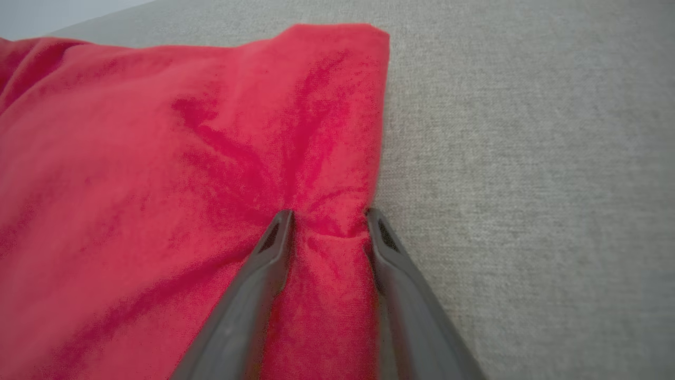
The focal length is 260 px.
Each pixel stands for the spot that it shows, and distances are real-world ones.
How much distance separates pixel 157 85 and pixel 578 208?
0.595 feet

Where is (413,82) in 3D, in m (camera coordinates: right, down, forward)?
(0.037, -0.051, 0.124)

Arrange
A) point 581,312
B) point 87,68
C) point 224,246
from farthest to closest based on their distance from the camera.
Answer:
point 87,68, point 224,246, point 581,312

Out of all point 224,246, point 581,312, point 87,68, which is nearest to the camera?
point 581,312

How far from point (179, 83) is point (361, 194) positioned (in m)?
0.10

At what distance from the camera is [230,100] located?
0.12 m

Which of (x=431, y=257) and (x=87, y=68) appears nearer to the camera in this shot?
(x=431, y=257)

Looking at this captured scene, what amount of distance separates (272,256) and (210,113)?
3.02 inches

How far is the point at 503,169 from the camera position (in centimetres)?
9.6

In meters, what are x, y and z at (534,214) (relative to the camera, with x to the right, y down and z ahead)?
(0.067, 0.009, 0.086)

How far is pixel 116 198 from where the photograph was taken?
106mm

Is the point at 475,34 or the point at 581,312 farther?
the point at 475,34

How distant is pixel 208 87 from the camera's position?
121mm

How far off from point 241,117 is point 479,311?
4.45 inches

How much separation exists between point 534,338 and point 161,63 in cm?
19.5

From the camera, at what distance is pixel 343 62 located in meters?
0.11

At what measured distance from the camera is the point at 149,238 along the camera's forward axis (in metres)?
0.10

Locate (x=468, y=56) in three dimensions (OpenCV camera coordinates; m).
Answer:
(0.065, -0.065, 0.127)

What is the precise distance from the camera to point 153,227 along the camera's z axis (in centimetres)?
10.1

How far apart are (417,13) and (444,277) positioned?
149 millimetres

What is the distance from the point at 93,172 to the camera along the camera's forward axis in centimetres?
11.1

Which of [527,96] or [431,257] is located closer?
[431,257]

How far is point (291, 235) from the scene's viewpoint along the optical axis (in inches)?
3.74
